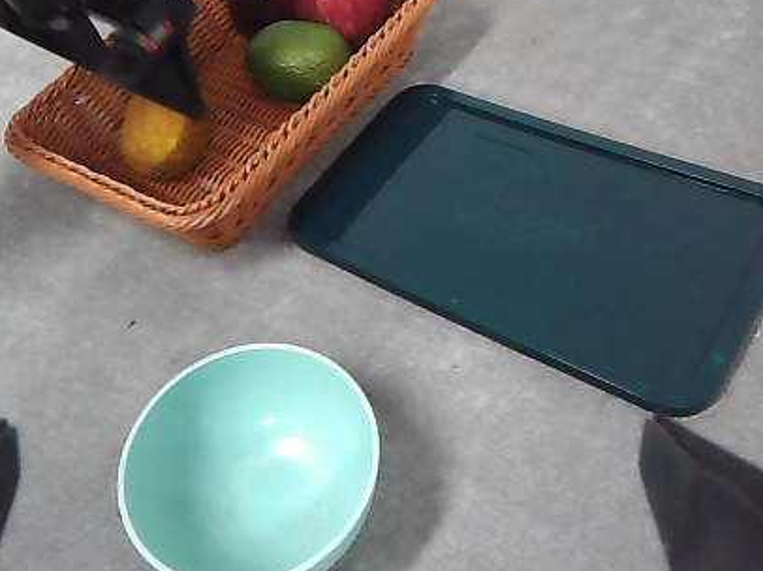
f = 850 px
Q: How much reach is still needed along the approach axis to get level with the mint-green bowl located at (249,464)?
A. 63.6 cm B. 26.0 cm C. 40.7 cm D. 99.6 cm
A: B
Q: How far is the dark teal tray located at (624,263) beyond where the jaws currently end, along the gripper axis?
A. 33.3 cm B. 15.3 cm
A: A
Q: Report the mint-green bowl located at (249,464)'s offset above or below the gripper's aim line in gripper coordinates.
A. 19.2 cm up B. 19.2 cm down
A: B
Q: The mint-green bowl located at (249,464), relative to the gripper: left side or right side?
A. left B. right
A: A
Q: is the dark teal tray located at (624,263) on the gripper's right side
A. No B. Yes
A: B
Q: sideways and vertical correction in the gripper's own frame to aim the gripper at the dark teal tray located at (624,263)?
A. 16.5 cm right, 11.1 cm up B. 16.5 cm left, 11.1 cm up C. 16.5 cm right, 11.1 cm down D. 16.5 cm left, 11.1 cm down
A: C
